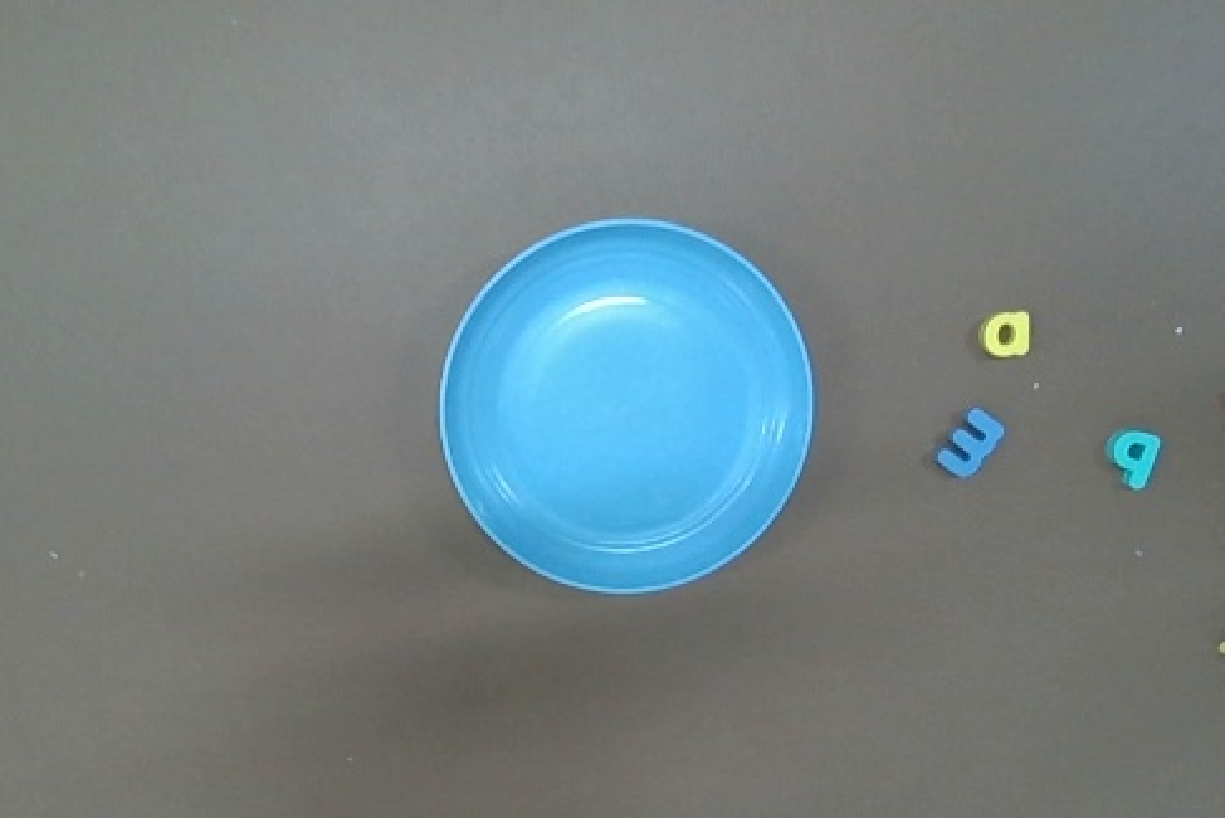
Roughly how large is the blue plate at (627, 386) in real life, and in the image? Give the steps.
Real size ≈ 19.7 cm
Opposite edges: (626, 220), (626, 592)
Size in the image = 592 − 220 = 372 px
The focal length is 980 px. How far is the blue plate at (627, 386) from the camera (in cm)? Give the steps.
Depth = focal length × real size ÷ size in the image = 980 × 19.7 ÷ 372 = 51.9 cm
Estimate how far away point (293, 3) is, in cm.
49.1
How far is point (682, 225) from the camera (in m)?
0.519
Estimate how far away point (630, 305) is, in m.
0.520
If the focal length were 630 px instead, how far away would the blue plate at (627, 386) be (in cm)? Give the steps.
Depth = focal length × real size ÷ size in the image = 630 × 19.7 ÷ 372 = 33.4 cm
